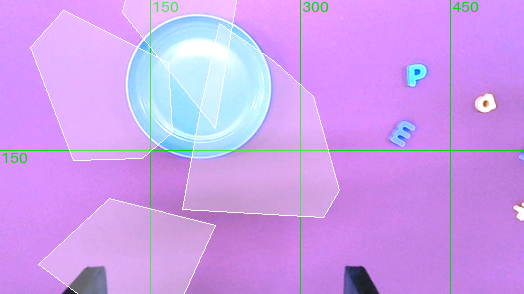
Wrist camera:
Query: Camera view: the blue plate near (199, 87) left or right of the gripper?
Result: left
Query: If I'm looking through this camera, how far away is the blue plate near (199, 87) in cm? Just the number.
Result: 56.8
